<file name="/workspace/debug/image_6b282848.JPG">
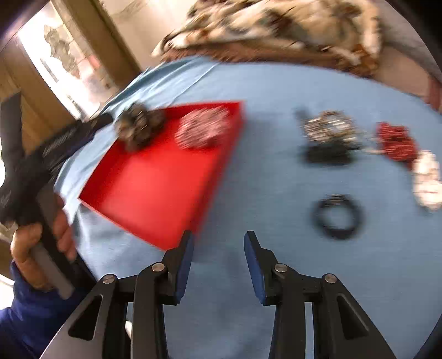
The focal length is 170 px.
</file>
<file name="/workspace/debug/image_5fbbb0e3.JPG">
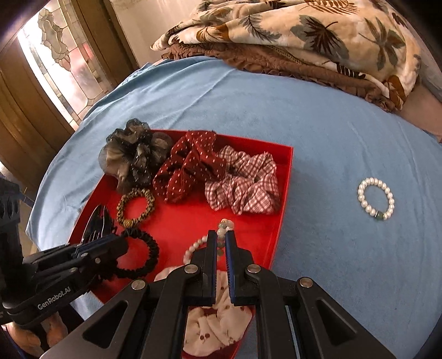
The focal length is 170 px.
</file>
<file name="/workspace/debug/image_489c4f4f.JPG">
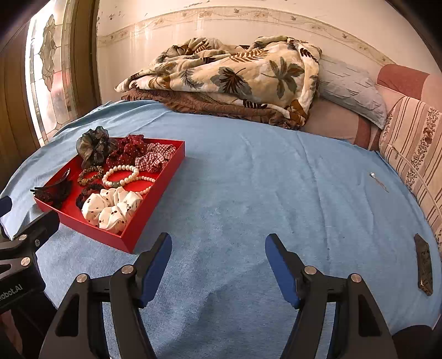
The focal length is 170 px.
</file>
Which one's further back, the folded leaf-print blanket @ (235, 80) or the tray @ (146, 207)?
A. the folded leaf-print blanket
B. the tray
A.
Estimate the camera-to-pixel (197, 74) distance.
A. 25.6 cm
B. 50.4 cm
B.
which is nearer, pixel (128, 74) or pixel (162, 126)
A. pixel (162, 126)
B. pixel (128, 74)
A.
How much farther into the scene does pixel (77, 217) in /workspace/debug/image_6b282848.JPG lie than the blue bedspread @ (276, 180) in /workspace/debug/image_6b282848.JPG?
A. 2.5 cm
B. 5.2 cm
B.
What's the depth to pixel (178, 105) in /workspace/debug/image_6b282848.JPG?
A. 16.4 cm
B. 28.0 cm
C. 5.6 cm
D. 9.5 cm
B.
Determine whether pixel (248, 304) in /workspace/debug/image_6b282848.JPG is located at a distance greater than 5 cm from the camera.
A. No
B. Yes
B.
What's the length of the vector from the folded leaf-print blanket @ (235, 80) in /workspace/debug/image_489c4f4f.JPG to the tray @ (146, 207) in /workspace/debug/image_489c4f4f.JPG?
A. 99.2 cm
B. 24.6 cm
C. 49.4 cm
C.
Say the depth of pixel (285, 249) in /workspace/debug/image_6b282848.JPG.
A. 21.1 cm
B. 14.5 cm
B.
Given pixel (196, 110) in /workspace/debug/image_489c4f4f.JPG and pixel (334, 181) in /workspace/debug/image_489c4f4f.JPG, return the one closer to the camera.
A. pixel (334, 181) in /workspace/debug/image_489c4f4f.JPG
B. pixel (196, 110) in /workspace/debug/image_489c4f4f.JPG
A.
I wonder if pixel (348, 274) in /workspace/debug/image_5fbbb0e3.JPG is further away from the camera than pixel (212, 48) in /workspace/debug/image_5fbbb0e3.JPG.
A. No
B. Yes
A.
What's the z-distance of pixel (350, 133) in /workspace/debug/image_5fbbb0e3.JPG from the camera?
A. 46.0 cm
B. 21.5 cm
B.
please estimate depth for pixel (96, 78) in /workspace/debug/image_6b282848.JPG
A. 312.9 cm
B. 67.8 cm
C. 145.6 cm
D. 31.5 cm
B.
